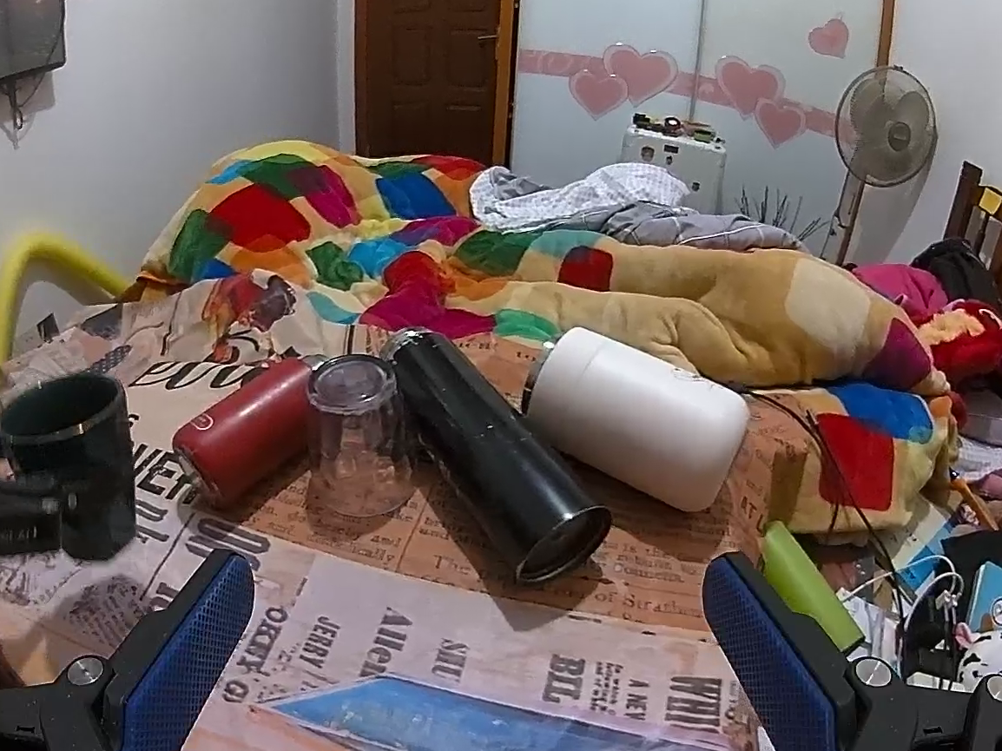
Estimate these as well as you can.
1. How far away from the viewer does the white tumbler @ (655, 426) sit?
About 30.1 centimeters from the camera.
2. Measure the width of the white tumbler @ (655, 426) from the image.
7.8 centimeters
